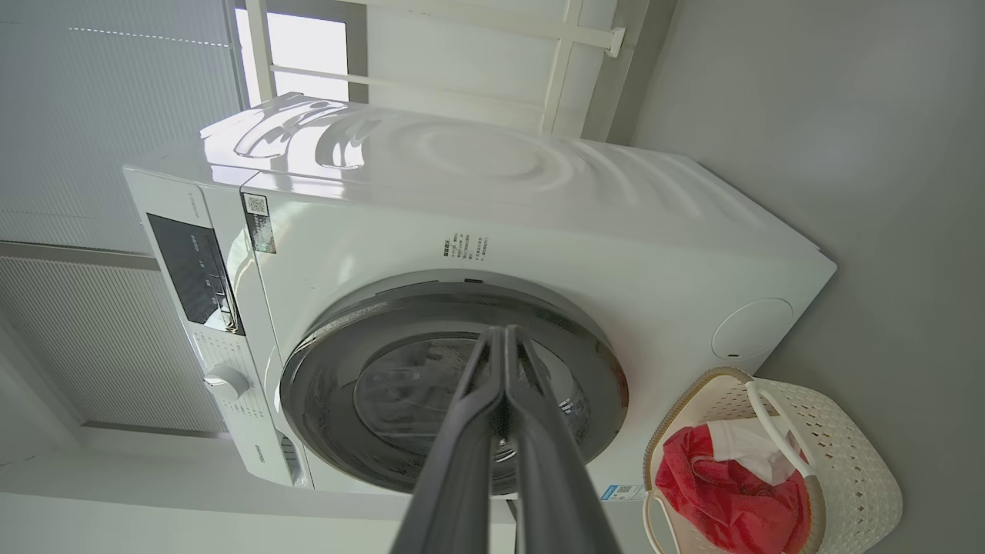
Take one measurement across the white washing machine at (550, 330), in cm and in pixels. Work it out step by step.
Actual size ~ 78.9 cm
Edge pixels: (166, 270), (760, 364)
Apparent size = sqrt((760 - 166)**2 + (364 - 270)**2) = 601 px
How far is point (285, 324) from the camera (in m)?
0.47
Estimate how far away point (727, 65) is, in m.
0.76
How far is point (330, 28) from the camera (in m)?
1.08
